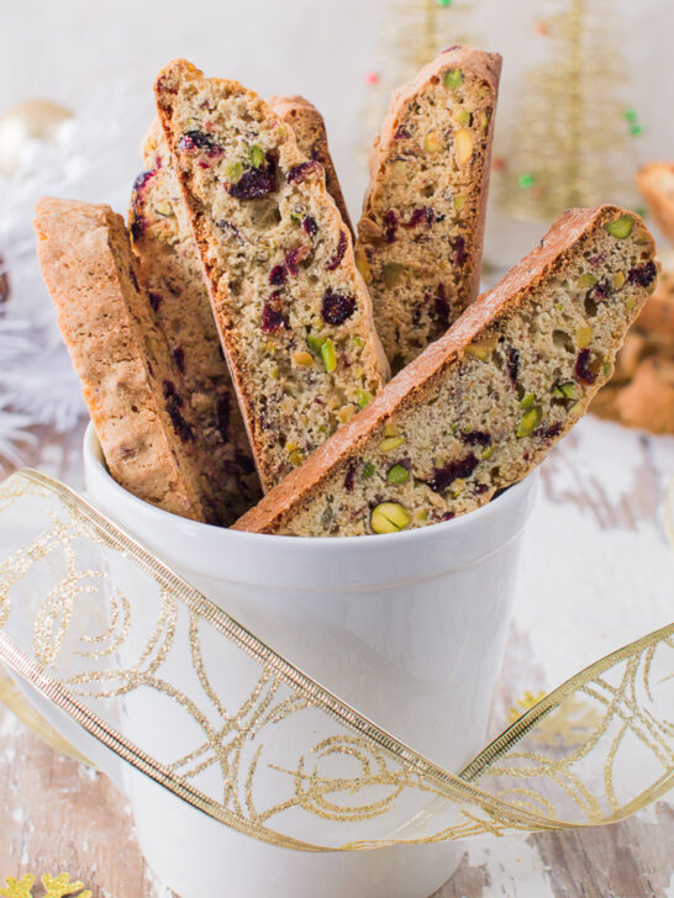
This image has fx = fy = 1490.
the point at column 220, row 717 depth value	30.7 cm
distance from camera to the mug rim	28.5 cm
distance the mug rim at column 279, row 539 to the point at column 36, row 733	13.0 cm
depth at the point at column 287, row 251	30.7 cm
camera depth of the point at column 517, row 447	30.3 cm
